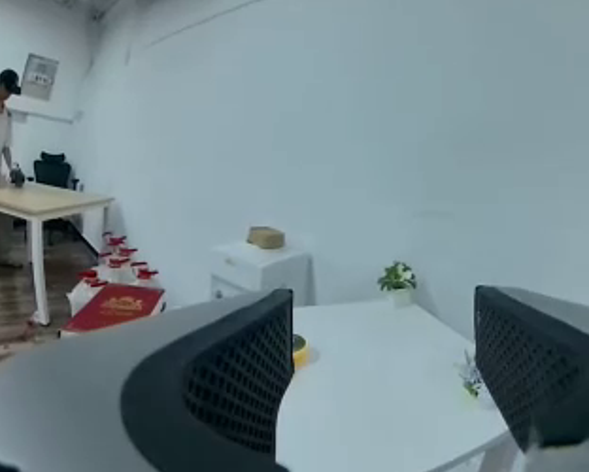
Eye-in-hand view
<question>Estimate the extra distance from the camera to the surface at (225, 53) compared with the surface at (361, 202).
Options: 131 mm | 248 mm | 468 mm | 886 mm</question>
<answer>468 mm</answer>
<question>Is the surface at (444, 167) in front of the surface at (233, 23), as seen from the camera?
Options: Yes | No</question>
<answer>Yes</answer>
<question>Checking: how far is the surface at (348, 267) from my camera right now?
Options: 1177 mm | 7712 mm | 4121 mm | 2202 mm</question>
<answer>1177 mm</answer>
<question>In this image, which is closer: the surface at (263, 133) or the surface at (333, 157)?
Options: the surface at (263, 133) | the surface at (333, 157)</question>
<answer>the surface at (333, 157)</answer>
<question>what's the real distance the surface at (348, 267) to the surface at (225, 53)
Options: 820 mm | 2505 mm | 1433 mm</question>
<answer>1433 mm</answer>
